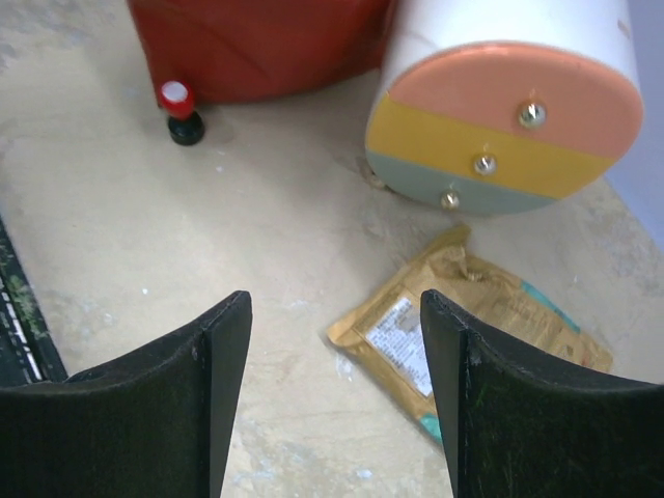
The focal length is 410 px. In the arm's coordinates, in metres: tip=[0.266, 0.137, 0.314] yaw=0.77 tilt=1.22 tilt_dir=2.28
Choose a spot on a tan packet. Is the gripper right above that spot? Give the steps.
Tan packet: pixel (379, 332)
Going straight down, the gripper lands at: (296, 360)
Offset right in the image ≈ 0.082 m
Offset up in the image ≈ 0.026 m
Image right, in the arm's axes = (cos(yaw), sin(yaw)) = (cos(0.77), sin(0.77)) = (0.718, 0.696)
Image up, in the arm's axes = (-sin(yaw), cos(yaw)) = (-0.696, 0.718)
Move = offset right · image right + offset up · image up = 0.082 · (0.718, 0.696) + 0.026 · (-0.696, 0.718) = (0.041, 0.076) m
Goal = tip + move = (0.266, 0.137) + (0.041, 0.076) = (0.307, 0.213) m
Length of the move = √(0.041² + 0.076²) = 0.086 m
Lined up (within 0.02 m)? 0.086 ≥ 0.02, so no
